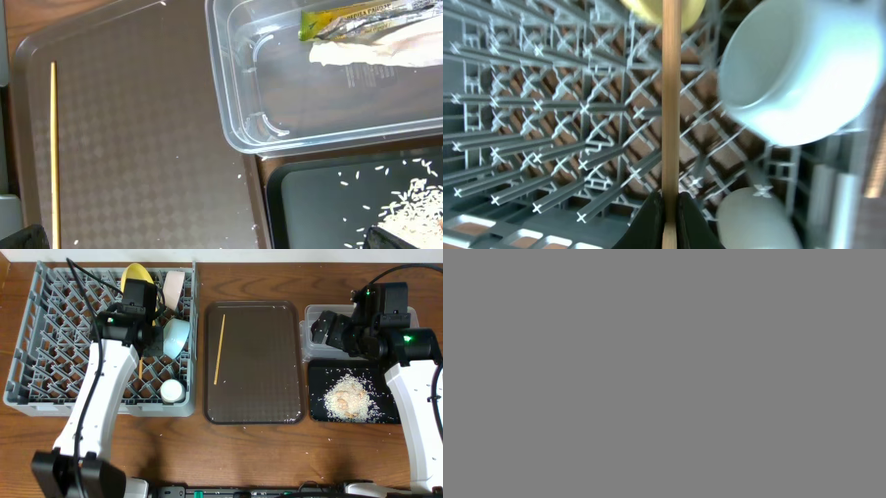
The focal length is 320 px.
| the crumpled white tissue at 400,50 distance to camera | 279 mm |
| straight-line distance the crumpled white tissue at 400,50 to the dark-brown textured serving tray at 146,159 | 268 mm |
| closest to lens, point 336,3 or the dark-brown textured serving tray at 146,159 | Point 336,3 |
